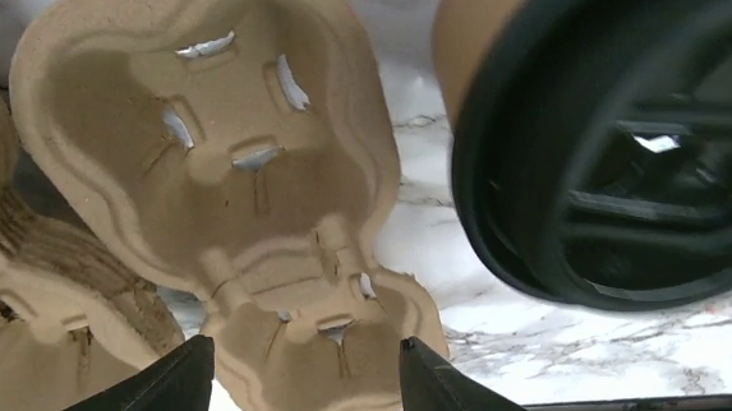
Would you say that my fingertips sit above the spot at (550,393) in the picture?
Yes.
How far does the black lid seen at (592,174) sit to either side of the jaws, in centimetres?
5.5 centimetres to the right, more or less.
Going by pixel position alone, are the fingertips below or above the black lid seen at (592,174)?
In the shot, the fingertips are below the black lid seen at (592,174).
